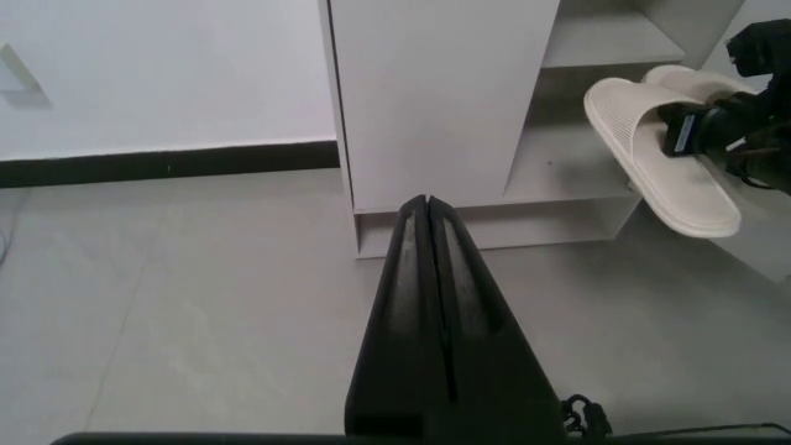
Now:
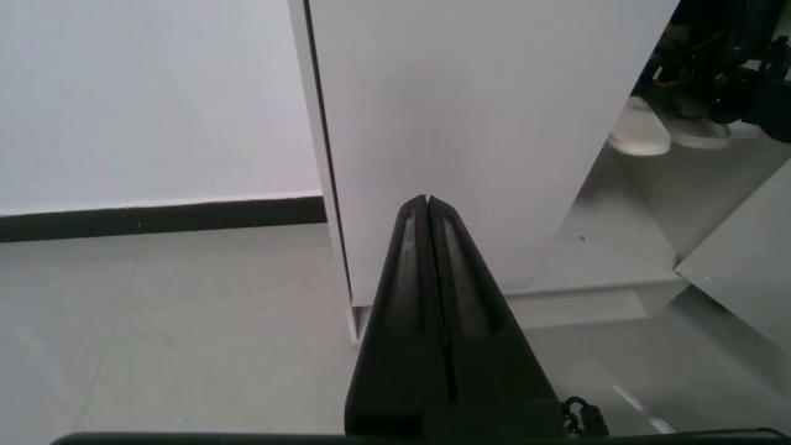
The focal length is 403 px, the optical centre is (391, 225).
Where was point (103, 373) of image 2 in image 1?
[145, 284]
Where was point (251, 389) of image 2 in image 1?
[271, 294]
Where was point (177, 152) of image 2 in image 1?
[206, 99]
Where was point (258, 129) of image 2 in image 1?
[275, 77]
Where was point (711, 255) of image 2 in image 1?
hidden
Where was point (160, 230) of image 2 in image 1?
[187, 174]
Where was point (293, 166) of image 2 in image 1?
[303, 112]
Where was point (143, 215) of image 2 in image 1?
[174, 159]
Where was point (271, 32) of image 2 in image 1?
out of view
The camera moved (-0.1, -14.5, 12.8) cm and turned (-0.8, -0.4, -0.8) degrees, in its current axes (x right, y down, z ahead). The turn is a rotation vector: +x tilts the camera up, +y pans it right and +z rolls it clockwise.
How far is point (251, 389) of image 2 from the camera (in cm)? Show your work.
In image 1: (271, 294)
Lens distortion: small
Without the rotation = (271, 294) rotated by (0.8, 0.4, 0.8) degrees = (273, 286)
Disparity in y = 286 - 389 = -103 px
Pixels from centre = 286 - 225 = 61 px
Depth = (focal length * move down - pixels from centre * move ahead) / disparity = (403 * (-14.5) - 61 * 12.8) / (-103) = (-5843.5 - 780.8) / (-103) = -6624.3 / (-103) = 64.3 cm
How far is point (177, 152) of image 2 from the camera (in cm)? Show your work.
In image 1: (206, 99)
Lens distortion: small
Without the rotation = (206, 99) rotated by (0.8, 0.4, 0.8) degrees = (210, 91)
Disparity in y = 91 - 152 = -61 px
Pixels from centre = 91 - 225 = -134 px
Depth = (focal length * move down - pixels from centre * move ahead) / disparity = (403 * (-14.5) - (-134) * 12.8) / (-61) = (-5843.5 - (-1715.2)) / (-61) = -4128.3 / (-61) = 67.7 cm
